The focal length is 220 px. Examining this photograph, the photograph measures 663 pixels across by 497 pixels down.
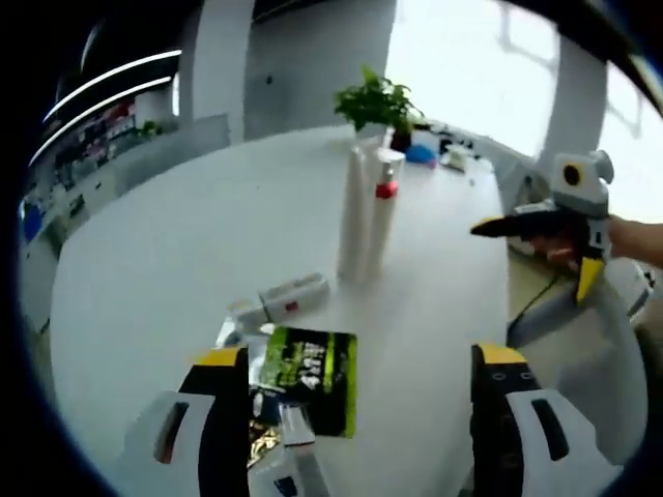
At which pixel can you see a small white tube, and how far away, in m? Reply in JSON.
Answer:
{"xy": [291, 297], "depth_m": 0.238}

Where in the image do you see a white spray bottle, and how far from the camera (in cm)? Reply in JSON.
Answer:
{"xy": [385, 207], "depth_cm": 25.1}

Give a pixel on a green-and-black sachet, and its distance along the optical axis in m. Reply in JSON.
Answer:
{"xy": [311, 378], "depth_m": 0.192}

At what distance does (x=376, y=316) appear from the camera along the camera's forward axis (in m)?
0.265

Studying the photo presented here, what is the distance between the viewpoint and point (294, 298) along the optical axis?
0.241 m

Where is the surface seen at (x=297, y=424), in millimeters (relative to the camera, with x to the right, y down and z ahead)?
(-45, 139, 138)

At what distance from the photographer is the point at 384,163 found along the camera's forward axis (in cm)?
22.6

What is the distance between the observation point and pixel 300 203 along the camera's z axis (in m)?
0.457

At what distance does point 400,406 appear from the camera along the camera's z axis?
17.9 cm

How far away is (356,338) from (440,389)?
0.114 meters

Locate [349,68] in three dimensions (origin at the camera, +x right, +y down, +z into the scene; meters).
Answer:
(-0.031, -1.996, 1.736)

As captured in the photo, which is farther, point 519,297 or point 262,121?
point 262,121

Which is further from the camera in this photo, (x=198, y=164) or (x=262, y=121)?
(x=262, y=121)

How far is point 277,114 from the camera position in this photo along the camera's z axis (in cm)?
236.8

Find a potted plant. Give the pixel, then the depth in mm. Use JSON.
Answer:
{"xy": [378, 104], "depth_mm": 737}

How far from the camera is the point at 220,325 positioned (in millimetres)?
223

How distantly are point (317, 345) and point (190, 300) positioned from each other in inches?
7.48

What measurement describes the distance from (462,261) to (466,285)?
0.062 meters

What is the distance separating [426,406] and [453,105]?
2298 millimetres

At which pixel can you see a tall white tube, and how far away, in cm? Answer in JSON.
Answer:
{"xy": [355, 213], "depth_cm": 20.3}

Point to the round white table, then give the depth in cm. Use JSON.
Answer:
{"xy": [166, 269], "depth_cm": 26.9}

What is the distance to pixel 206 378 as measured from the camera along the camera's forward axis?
0.068 m

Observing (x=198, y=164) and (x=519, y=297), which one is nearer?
(x=198, y=164)
